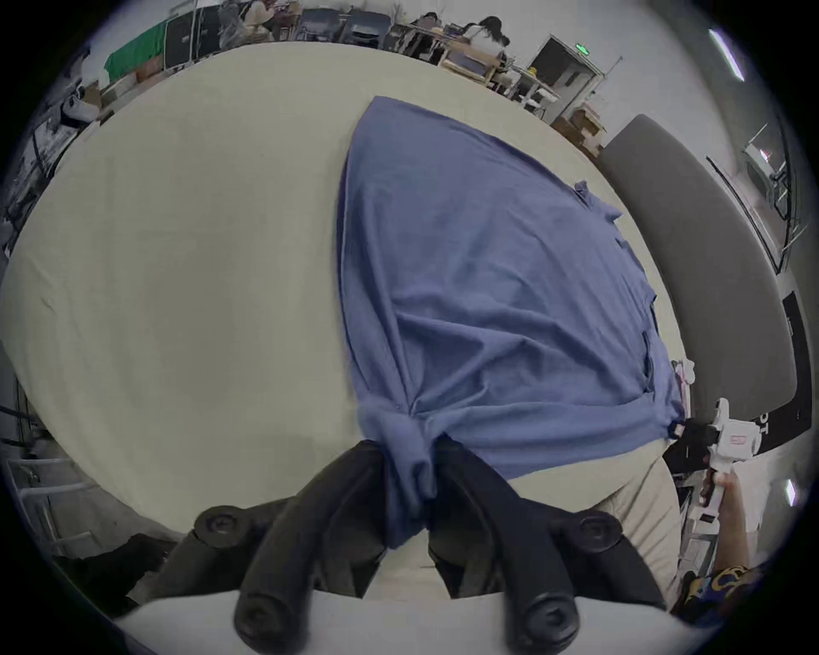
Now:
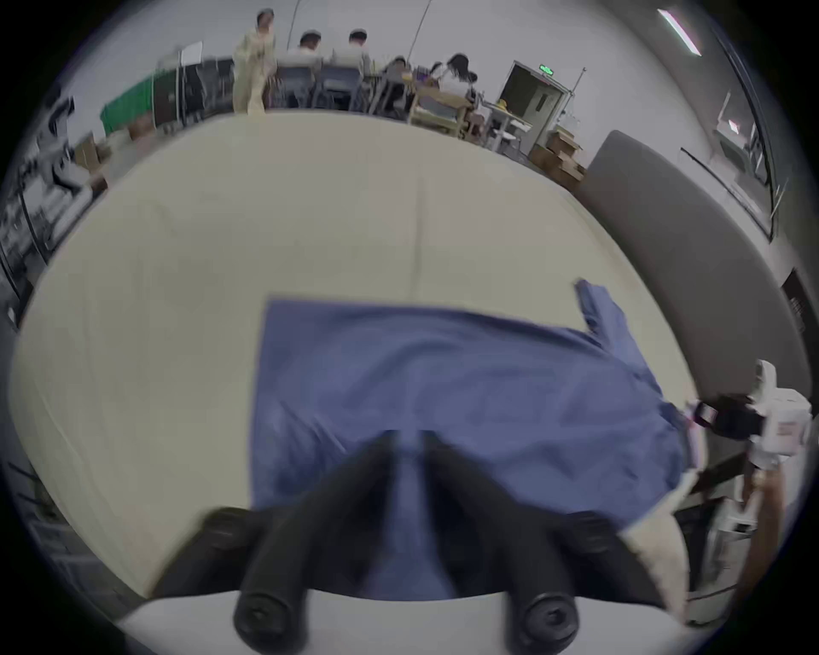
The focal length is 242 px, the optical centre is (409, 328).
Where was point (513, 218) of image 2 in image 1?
[536, 154]
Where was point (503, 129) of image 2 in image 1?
[529, 96]
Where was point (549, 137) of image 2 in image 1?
[574, 112]
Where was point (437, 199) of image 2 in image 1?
[473, 122]
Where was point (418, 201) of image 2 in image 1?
[457, 118]
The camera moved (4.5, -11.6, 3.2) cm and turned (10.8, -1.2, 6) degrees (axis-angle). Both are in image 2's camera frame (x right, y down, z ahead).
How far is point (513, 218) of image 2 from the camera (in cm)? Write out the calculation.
Match in image 1: (536, 154)
Lens distortion: too large to triangulate
Estimated depth: about 45.8 cm
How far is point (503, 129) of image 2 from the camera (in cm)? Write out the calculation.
Match in image 1: (529, 96)
Lens distortion: too large to triangulate
Estimated depth: about 208.5 cm
